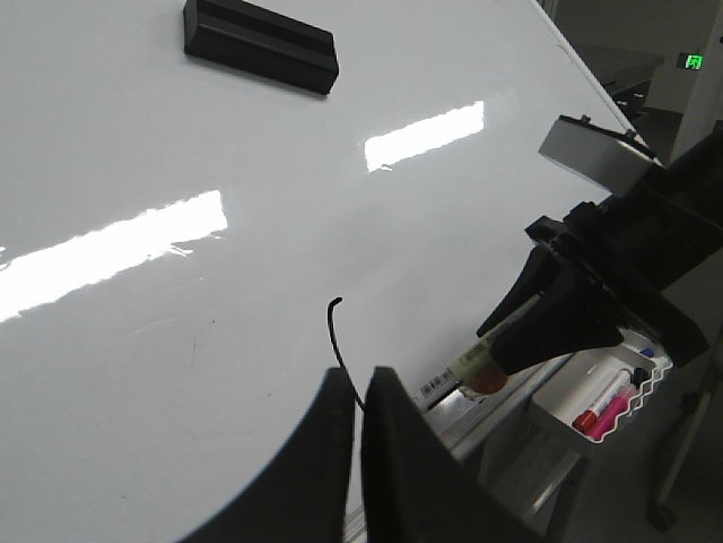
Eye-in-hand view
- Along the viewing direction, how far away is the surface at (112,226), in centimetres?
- Approximately 32.6 centimetres.
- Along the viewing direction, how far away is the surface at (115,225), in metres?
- Maybe 0.328 metres.
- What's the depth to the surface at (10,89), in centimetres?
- 33.4 centimetres or so.
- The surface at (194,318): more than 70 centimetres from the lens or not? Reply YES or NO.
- NO.
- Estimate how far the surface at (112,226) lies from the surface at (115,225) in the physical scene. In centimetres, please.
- I'd say 0.2 centimetres.
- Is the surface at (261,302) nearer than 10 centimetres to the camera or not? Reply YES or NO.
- NO.
